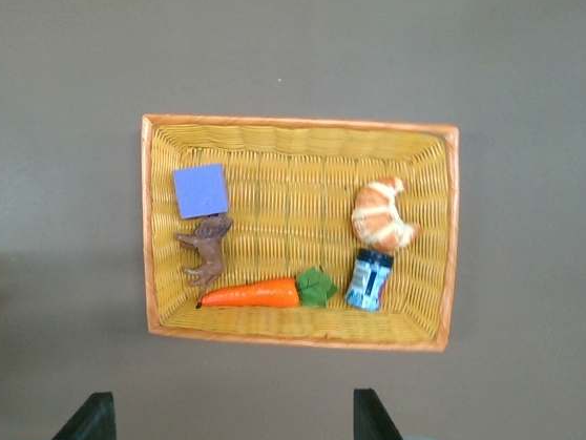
Input: From the camera's perspective on the wrist, up or down to point at the yellow basket at pixel (297, 125)?
[A] up
[B] down
Output: [A]
Input: how much left or right till im lined up with the yellow basket at pixel (297, 125)
[A] right: 6 centimeters
[B] left: 6 centimeters
Output: [A]
Input: How much more forward travel do the fingers need to be level with the yellow basket at pixel (297, 125)?
[A] 81 centimeters
[B] 53 centimeters
[C] 35 centimeters
Output: [C]
